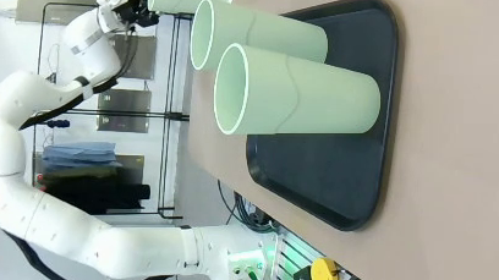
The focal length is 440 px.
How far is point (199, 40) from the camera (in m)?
0.540
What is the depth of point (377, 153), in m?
0.448
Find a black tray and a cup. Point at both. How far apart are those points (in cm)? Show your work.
Black tray: at (328, 174), depth: about 53.6 cm
Cup: at (268, 92), depth: about 38.5 cm
Difference in the image plane: about 11.2 cm
Depth difference = 53.6 - 38.5 = 15.1 cm
Total distance = sqrt(difference in the image plane^2 + depth difference^2) = sqrt(11.2^2 + 15.1^2) = 18.8 cm
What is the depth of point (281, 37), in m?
0.505
